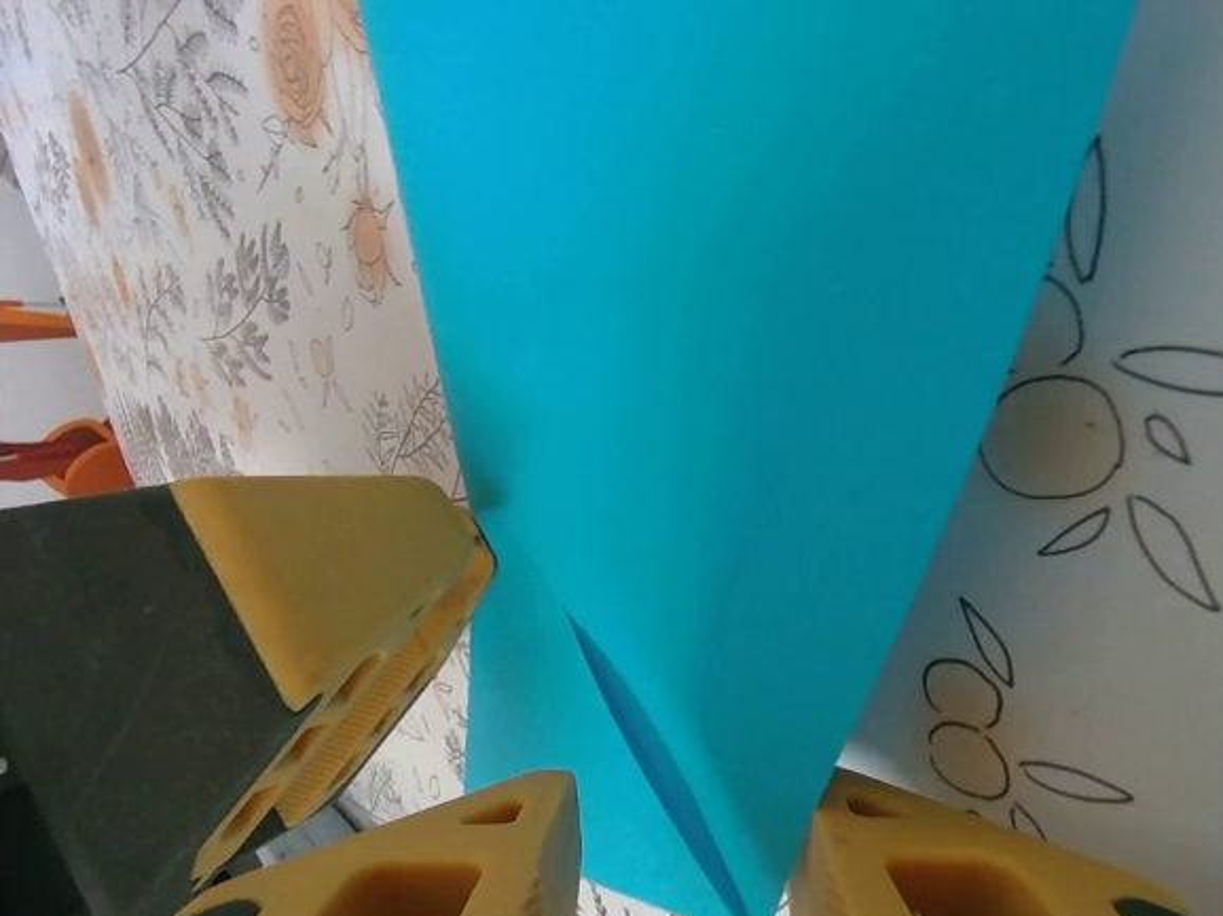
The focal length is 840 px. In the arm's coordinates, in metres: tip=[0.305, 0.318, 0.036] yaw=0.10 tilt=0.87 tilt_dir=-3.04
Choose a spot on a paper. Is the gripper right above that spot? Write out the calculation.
Paper: at (741, 318)
Spot straight below the gripper: (749, 767)
Offset right in the image ≈ -0.010 m
Offset up in the image ≈ 0.051 m
Image right, in the arm's axes = (cos(yaw), sin(yaw)) = (cos(0.10), sin(0.10)) = (0.995, 0.100)
Image up, in the arm's axes = (-sin(yaw), cos(yaw)) = (-0.100, 0.995)
Move = offset right × image right + offset up × image up = -0.010 × (0.995, 0.100) + 0.051 × (-0.100, 0.995) = (-0.015, 0.050) m
Goal = tip + move = (0.305, 0.318) + (-0.015, 0.050) = (0.290, 0.368) m
Distance to move = √((-0.015)² + 0.050²) = 0.052 m
Lined up (within 0.02 m)? 0.052 ≥ 0.02, so no
